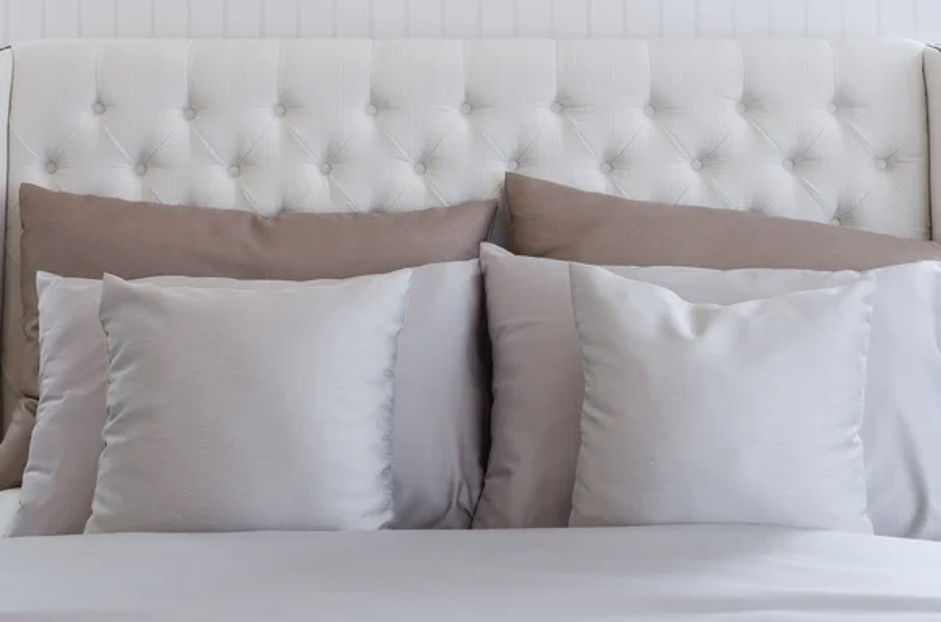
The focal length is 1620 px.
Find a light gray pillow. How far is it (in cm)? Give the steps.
Position in the image: (421, 401)
Edges: (39, 411), (486, 392)
Span in the image = √((486 − 39)² + (411 − 392)²) = 447 px
Actual span ≈ 67.0 cm
Depth = focal length × actual span ÷ span in the image = 1620 × 67.0 ÷ 447 = 242.8 cm
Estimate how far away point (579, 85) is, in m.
2.854
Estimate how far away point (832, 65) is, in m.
2.866
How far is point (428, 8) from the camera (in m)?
2.958
